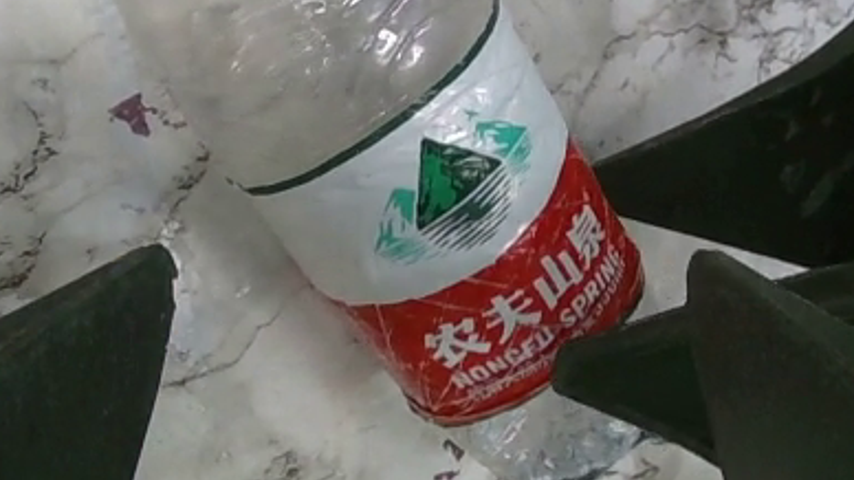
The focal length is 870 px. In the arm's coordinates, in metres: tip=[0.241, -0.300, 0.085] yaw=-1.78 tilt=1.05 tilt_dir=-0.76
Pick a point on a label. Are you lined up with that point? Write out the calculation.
Label: at (463, 232)
Where the gripper would land if lowered vertically: (320, 249)
Gap right in the image ≈ 0.024 m
Gap up in the image ≈ 0.004 m
Image right, in the arm's axes = (cos(yaw), sin(yaw)) = (cos(-1.78), sin(-1.78)) = (-0.208, -0.978)
Image up, in the arm's axes = (-sin(yaw), cos(yaw)) = (0.978, -0.208)
Move = gap right · image right + gap up · image up = 0.024 · (-0.208, -0.978) + 0.004 · (0.978, -0.208) = (-0.001, -0.024) m
Goal = tip + move = (0.241, -0.300) + (-0.001, -0.024) = (0.240, -0.324) m
Distance to move = √((-0.001)² + (-0.024)²) = 0.024 m
Lined up (within 0.02 m)? 0.024 ≥ 0.02, so no
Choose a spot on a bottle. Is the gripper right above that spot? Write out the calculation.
Bottle: at (355, 78)
Where the gripper would land if lowered vertically: (320, 249)
Gap right in the image ≈ -0.002 m
Gap up in the image ≈ 0.034 m
Image right, in the arm's axes = (cos(yaw), sin(yaw)) = (cos(-1.78), sin(-1.78)) = (-0.208, -0.978)
Image up, in the arm's axes = (-sin(yaw), cos(yaw)) = (0.978, -0.208)
Move = gap right · image right + gap up · image up = -0.002 · (-0.208, -0.978) + 0.034 · (0.978, -0.208) = (0.034, -0.005) m
Goal = tip + move = (0.241, -0.300) + (0.034, -0.005) = (0.275, -0.305) m
Distance to move = √(0.034² + (-0.005)²) = 0.034 m
Lined up (within 0.02 m)? 0.034 ≥ 0.02, so no
